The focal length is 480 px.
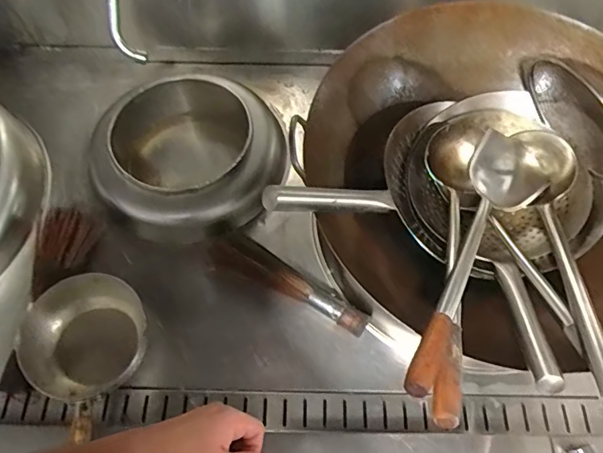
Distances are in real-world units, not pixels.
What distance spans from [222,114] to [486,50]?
0.53 m

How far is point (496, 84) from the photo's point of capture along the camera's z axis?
89.1cm

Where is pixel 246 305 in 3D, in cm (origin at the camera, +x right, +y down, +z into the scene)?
(-8.9, 12.9, 79.0)

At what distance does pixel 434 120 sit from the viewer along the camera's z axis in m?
0.84

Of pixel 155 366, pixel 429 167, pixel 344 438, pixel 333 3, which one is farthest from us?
pixel 333 3

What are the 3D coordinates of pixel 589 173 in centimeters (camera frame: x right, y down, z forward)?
(45.9, -8.4, 77.1)

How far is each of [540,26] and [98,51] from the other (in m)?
0.90

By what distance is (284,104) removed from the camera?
105.7cm

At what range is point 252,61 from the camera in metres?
1.08

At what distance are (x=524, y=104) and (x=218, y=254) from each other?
0.58m

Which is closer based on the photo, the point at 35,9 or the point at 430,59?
the point at 430,59

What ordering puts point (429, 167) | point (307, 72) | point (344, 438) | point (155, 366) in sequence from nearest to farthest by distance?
point (344, 438) → point (155, 366) → point (429, 167) → point (307, 72)

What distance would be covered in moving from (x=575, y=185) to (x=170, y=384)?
0.72 m

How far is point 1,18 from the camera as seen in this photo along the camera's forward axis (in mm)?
1009

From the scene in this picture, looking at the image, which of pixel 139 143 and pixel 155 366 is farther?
pixel 139 143

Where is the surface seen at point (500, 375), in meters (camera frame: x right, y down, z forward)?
(0.317, 0.238, 0.772)

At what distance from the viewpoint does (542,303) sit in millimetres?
708

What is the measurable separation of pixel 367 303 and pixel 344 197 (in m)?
0.21

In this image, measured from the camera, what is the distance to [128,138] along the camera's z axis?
102.1 centimetres

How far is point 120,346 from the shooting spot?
0.77 metres

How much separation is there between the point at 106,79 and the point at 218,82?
0.33 m

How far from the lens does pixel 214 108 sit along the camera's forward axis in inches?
40.14
